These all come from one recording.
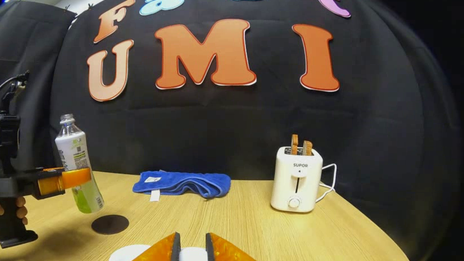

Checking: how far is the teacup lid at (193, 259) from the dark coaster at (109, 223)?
about 377 mm
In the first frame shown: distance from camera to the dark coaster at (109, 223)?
about 306 mm
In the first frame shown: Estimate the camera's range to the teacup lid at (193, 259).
about 93 mm
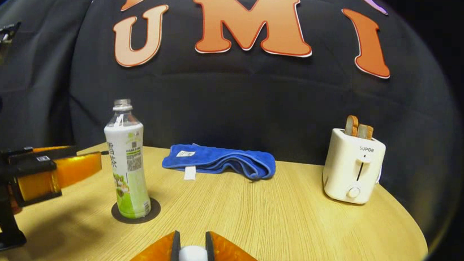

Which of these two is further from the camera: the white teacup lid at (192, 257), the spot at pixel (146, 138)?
the spot at pixel (146, 138)
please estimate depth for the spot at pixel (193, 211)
about 299 mm
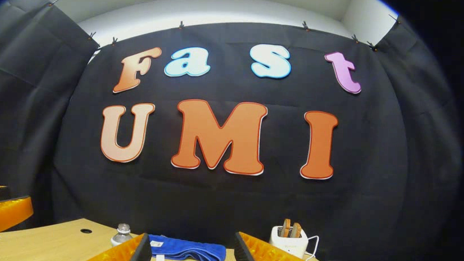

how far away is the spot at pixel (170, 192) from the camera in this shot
about 680 mm
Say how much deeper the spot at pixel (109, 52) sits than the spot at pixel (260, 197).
about 400 mm
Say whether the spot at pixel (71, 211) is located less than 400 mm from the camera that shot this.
no
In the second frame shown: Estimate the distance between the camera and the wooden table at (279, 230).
about 258 mm
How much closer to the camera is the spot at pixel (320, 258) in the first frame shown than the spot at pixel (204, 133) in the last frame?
533 mm
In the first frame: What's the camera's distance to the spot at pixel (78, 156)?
about 213 mm
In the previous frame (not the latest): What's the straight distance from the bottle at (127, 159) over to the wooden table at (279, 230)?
about 285 mm
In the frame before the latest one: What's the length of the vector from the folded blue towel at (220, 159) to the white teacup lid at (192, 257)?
about 423 mm
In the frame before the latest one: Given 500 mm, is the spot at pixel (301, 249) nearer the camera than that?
yes
